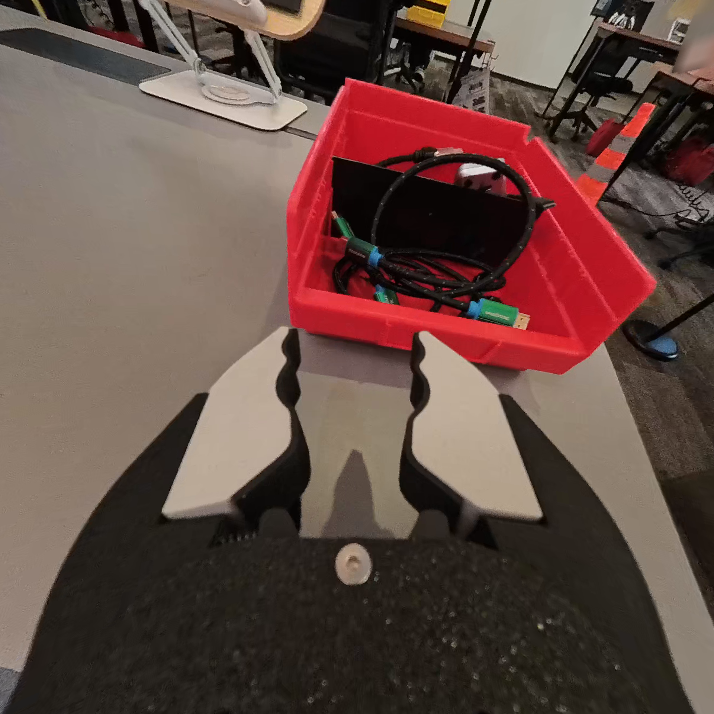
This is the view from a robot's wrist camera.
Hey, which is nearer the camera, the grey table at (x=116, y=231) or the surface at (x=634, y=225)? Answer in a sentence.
Looking at the grey table at (x=116, y=231) and the surface at (x=634, y=225), the camera sits closer to the grey table at (x=116, y=231).
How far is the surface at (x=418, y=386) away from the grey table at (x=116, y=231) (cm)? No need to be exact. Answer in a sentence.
The 3D distance between the surface at (x=418, y=386) and the grey table at (x=116, y=231) comes to 31 cm.
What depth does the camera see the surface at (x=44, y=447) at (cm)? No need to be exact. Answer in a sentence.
The depth of the surface at (x=44, y=447) is 16 cm.
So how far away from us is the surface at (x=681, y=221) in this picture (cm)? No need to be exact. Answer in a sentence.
Seen from the camera, the surface at (x=681, y=221) lies at a depth of 243 cm.
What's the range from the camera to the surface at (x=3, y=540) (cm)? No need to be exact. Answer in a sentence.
The depth of the surface at (x=3, y=540) is 14 cm.
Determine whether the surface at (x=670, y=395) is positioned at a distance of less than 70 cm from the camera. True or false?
False.
